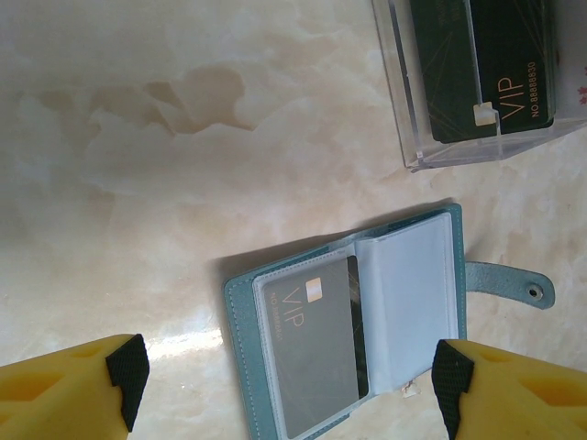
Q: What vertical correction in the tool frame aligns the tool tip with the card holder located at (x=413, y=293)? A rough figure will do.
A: down by 56 millimeters
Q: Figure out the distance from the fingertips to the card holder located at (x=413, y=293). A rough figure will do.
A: 135 millimeters
